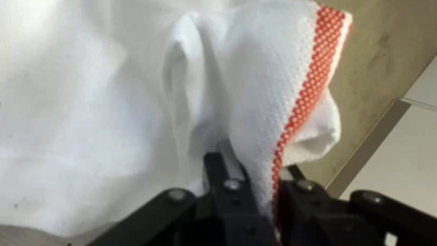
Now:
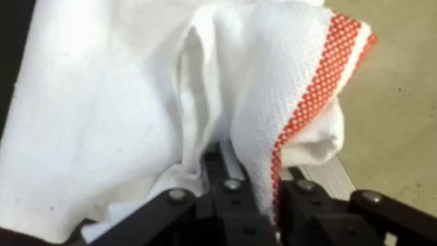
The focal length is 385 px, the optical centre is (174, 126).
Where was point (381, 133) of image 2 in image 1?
hidden
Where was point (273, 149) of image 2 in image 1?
moved
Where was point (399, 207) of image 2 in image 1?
on the gripper
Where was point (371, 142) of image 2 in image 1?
hidden
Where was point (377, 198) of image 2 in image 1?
on the gripper
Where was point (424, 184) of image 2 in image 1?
hidden
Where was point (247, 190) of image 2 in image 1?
on the gripper
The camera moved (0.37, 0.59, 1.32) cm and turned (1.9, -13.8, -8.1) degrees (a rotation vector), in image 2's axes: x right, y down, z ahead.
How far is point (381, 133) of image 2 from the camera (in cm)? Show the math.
Match in image 1: hidden, so can't triangulate
Depth by eye ≈ 162.6 cm
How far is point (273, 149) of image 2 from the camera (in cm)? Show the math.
Match in image 1: it moved, so can't triangulate
Depth by eye ≈ 12.6 cm
